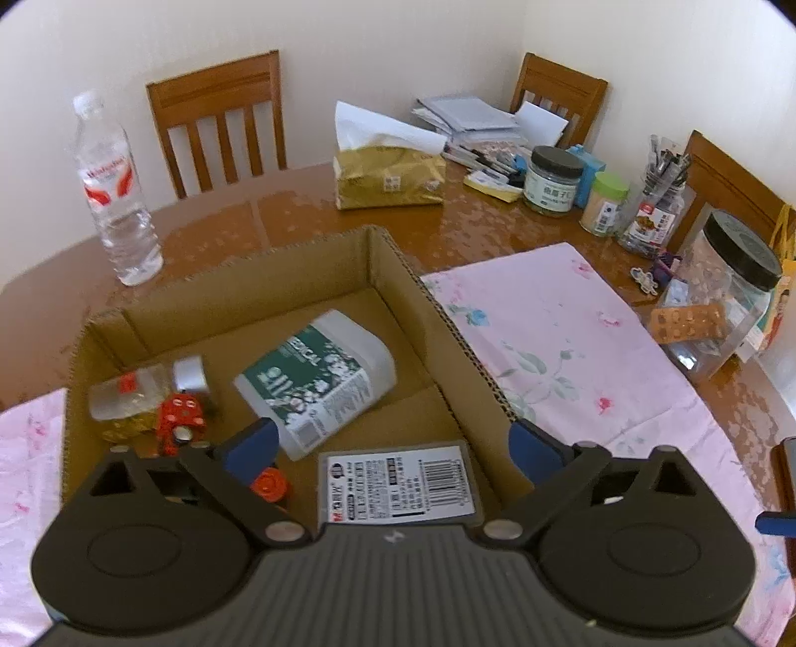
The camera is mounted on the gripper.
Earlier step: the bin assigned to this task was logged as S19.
how wide the object near (318, 378) is? Give it in centimetres.
Answer:
5.4
The cardboard box near (407, 293) and the gold tissue pack near (388, 179): which one is nearer to the camera?
Answer:
cardboard box
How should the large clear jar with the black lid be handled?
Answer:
Grip it firmly around its body and keep it level, rather than lifting it by the lid.
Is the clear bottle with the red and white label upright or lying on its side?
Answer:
Upright
Depth estimate for the object near (318, 378), please. Give it in centimetres.
Answer:
20.3
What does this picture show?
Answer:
A gripper is held over a box of assorted containers on a wooden table, with wooden chairs, jars and other household items around it.
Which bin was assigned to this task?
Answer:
Bin S19
